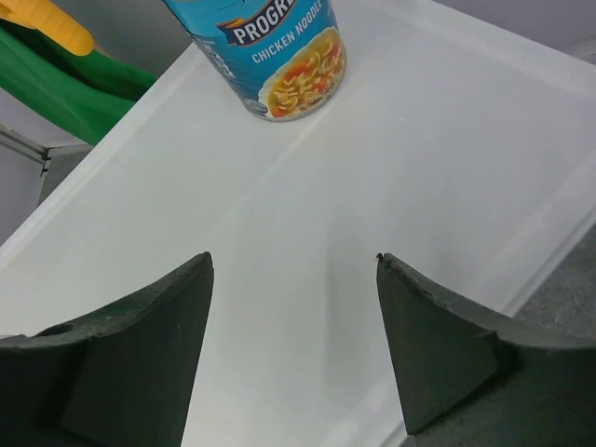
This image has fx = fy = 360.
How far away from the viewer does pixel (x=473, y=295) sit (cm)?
About 18.0cm
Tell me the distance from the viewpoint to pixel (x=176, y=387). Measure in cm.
About 10.5cm
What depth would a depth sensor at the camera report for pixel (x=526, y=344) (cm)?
About 5.9cm
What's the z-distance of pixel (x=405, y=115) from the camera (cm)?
About 22.8cm
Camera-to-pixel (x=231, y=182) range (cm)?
About 25.5cm
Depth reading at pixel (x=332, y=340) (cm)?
About 19.8cm
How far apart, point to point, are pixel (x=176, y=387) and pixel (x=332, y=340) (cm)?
About 10.9cm
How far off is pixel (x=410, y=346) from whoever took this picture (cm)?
About 10.7cm
